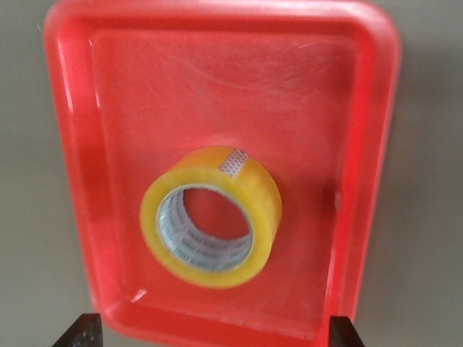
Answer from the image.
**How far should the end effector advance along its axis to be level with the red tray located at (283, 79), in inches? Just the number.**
5.9

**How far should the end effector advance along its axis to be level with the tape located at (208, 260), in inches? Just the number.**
7.0

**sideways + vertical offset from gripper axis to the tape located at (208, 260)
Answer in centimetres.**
2.0 to the left; 2.8 down

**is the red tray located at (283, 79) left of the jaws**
Nope.

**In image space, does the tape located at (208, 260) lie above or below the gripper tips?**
Above.

